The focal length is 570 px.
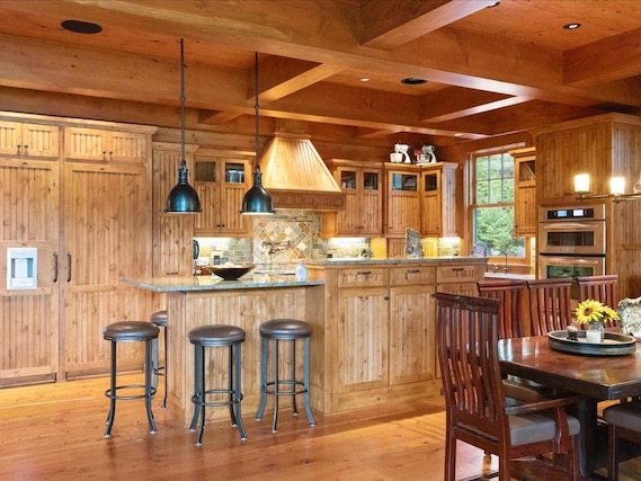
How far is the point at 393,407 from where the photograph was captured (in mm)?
4740

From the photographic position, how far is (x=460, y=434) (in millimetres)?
2887

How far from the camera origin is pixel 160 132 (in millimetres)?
6511

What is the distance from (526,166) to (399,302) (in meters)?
3.28

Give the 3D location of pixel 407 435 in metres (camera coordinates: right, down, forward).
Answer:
(0.62, 1.39, 4.08)

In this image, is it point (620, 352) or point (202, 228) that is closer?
point (620, 352)

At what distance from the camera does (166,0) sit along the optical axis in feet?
10.8

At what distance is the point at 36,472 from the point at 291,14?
10.6ft

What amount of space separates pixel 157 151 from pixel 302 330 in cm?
314

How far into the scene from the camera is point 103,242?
5.84 metres

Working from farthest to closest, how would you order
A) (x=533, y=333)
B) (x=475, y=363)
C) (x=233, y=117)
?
(x=233, y=117), (x=533, y=333), (x=475, y=363)

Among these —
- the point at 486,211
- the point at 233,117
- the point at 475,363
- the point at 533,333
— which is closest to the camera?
the point at 475,363

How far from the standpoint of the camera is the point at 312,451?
12.3ft

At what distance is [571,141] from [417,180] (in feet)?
9.08

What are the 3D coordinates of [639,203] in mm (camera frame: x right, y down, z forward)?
(3146, -367, 5673)

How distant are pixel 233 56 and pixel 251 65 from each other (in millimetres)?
313

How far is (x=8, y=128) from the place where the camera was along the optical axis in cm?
536

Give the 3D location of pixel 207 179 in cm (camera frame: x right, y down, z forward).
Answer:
(-134, -72, 677)

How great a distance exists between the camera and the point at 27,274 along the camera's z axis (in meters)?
5.46

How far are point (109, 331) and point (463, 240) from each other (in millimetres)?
5417

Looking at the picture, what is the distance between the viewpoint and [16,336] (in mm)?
5420

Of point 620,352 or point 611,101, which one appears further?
point 611,101

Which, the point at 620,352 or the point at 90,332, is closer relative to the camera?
the point at 620,352
